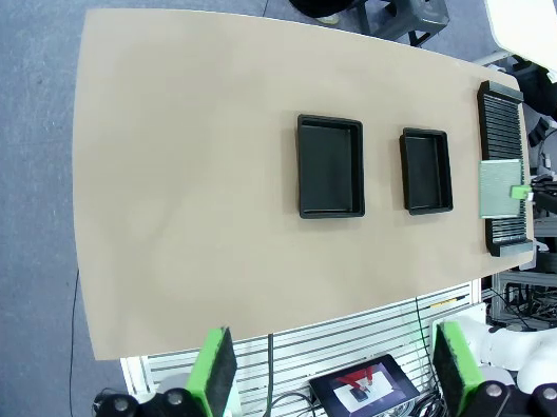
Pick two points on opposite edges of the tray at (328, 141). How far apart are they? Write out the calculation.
Physical size: about 12.6 cm
Edges: (299, 167), (362, 165)
Size in pixels = sqrt((362 - 299)^2 + (167 - 165)^2) = 63 px
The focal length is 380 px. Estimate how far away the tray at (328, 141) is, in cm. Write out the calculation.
Depth = focal length * physical size / size in pixels = 380 * 12.6 / 63 = 76.0 cm
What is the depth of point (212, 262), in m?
0.613
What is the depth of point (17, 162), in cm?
107.0
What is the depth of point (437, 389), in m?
1.046
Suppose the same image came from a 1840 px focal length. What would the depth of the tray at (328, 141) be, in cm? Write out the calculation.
Depth = focal length * physical size / size in pixels = 1840 * 12.6 / 63 = 368.0 cm
